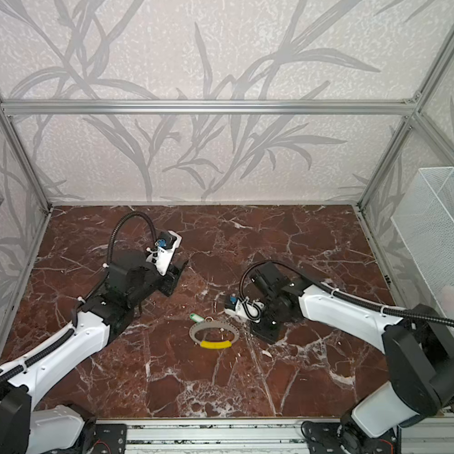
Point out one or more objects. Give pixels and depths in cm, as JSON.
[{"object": "aluminium frame crossbar", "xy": [10, 107], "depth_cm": 95.1}]
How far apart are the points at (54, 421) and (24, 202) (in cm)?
80.0
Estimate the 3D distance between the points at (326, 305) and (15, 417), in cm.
50.0
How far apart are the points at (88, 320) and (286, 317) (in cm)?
42.0
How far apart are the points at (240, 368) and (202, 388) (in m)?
0.112
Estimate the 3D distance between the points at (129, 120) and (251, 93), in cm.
37.5
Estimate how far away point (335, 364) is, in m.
0.872
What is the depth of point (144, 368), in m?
0.861
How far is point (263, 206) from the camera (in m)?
1.243
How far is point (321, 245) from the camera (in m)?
1.128
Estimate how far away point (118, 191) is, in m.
1.243
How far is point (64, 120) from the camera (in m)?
1.015
